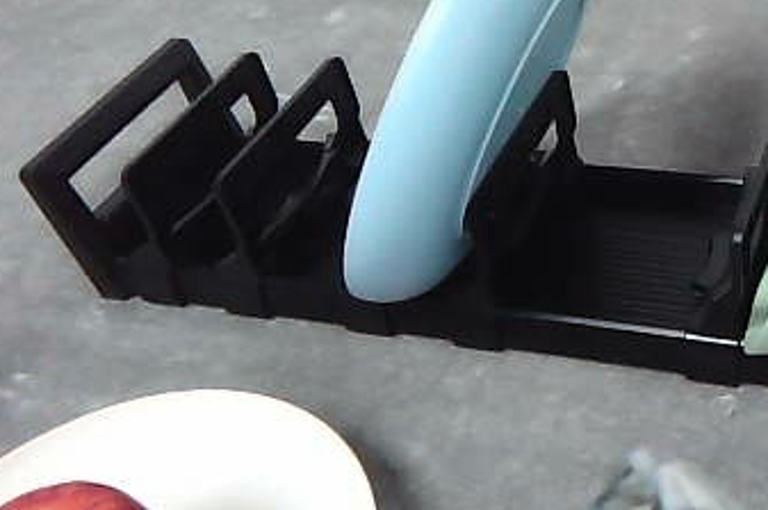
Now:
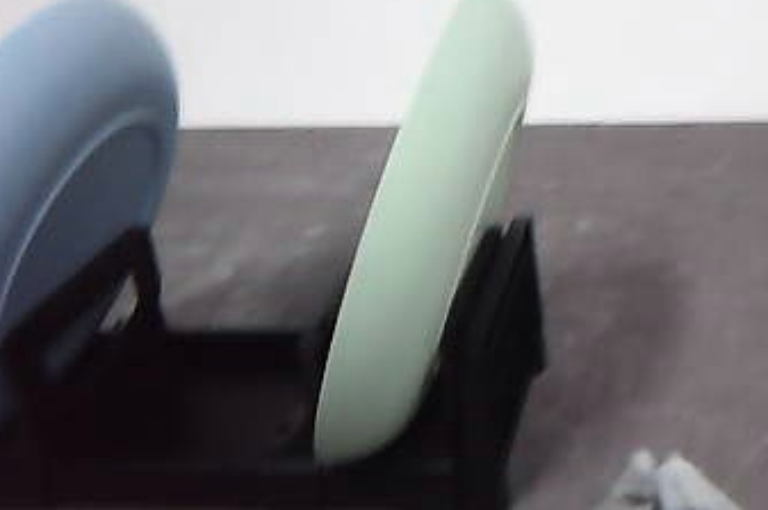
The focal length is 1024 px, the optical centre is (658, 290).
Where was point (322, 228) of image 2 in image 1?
[702, 30]
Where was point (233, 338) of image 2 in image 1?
[639, 177]
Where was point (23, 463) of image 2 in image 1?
[482, 310]
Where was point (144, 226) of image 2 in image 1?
[564, 69]
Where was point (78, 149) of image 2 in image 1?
[530, 42]
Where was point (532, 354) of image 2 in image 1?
out of view
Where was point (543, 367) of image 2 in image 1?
out of view
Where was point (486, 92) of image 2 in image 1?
out of view
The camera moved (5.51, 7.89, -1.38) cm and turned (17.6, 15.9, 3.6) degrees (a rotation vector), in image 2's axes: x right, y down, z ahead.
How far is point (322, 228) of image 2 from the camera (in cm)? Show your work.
Same point in image 1: (702, 30)
Lens distortion: small
Without the rotation = (702, 30) rotated by (-17.6, -15.9, -3.6) degrees = (408, 356)
Shift in y = 356 - 228 = 128 px
Pixels from centre = 356 - 290 = 66 px
Depth = (focal length · move down - pixels from centre · move ahead) / shift = (1024 · 7.89 - 66 · (-1.38)) / 128 = (8079.36 - (-91.08)) / 128 = 8170.44 / 128 = 63.8 cm
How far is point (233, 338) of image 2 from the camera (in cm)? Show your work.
Same point in image 1: (639, 177)
Lens distortion: small
Without the rotation = (639, 177) rotated by (-17.6, -15.9, -3.6) degrees = (344, 510)
Shift in y = 510 - 338 = 172 px
Pixels from centre = 510 - 290 = 220 px
Depth = (focal length · move down - pixels from centre · move ahead) / shift = (1024 · 7.89 - 220 · (-1.38)) / 172 = (8079.36 - (-303.6)) / 172 = 8382.96 / 172 = 48.7 cm
